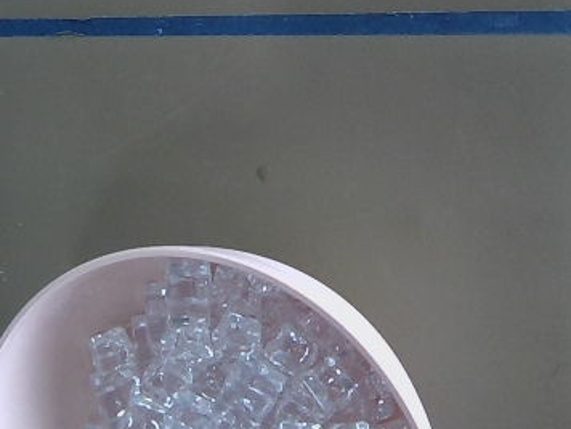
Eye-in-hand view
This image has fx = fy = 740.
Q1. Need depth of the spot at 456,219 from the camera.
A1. The camera is 34.3cm from the spot at 456,219.

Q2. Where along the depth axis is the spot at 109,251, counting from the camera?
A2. I'd say 40.3cm.

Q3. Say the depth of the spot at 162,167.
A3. 38.5cm, roughly.

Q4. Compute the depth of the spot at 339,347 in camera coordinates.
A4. It's about 32.3cm away.

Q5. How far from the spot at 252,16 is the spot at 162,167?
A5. It's about 9.1cm.

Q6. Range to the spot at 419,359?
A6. The spot at 419,359 sits about 35.8cm away.

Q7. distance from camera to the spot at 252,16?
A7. Looks like 35.8cm.

